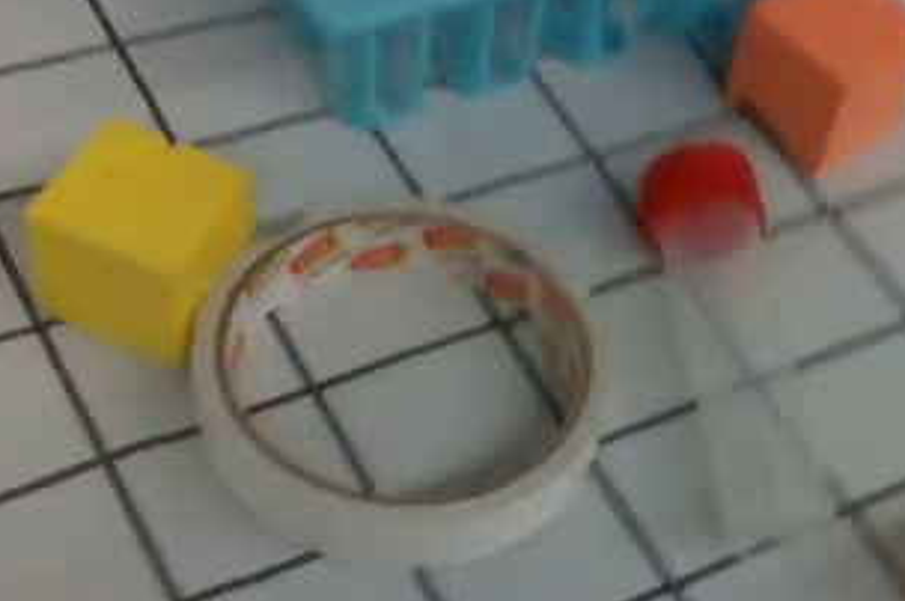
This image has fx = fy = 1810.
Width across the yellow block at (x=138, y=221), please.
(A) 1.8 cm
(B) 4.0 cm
(B) 4.0 cm

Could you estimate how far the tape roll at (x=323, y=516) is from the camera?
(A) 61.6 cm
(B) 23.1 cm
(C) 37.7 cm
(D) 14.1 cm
(C) 37.7 cm

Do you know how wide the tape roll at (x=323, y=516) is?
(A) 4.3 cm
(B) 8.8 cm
(B) 8.8 cm

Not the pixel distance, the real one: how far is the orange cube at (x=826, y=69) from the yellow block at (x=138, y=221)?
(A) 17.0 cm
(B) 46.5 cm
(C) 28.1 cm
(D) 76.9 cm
(A) 17.0 cm

